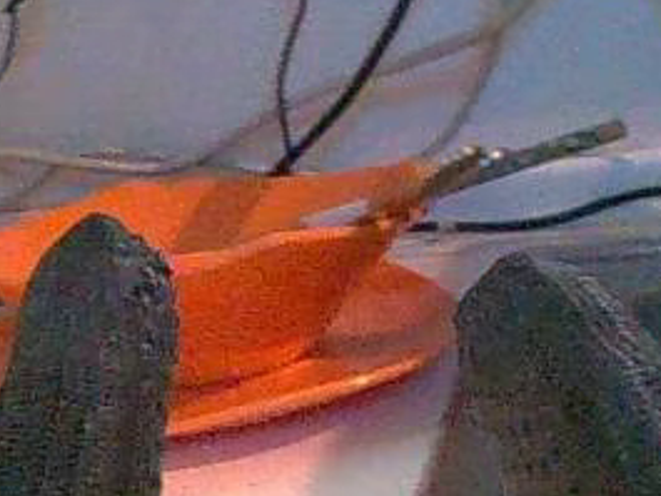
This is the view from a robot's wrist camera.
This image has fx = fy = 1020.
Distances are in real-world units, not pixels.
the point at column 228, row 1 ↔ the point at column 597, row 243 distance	24.7cm.
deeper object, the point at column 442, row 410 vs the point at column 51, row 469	The point at column 442, row 410.
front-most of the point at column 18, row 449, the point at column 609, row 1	The point at column 18, row 449.
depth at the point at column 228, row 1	58.1cm.
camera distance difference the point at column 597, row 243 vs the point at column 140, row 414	43.4cm.
